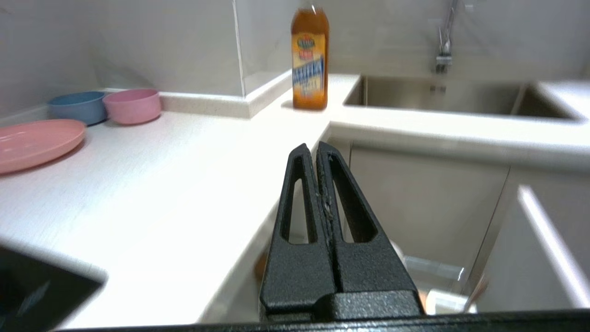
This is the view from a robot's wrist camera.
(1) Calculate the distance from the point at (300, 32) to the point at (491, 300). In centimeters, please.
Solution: That's roughly 63.6 centimeters.
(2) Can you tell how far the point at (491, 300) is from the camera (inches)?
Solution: Somewhere near 22.1 inches.
